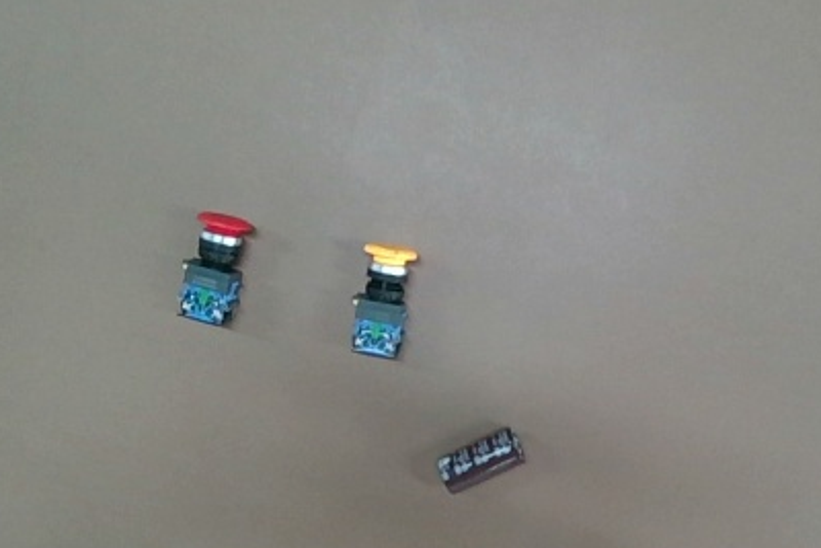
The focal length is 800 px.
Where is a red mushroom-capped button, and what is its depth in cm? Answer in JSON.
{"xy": [214, 222], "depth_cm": 57.6}
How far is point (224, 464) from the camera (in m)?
0.623
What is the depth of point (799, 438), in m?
0.616
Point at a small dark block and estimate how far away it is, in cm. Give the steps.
Location: (493, 454)
Opposite edges: (443, 476), (520, 443)
Span in the image = √((520 - 443)² + (476 - 443)²) = 84 px
Actual span ≈ 6.3 cm
Depth = focal length · actual span / span in the image = 800 · 6.3 / 84 = 60.0 cm
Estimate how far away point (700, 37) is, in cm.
57.8
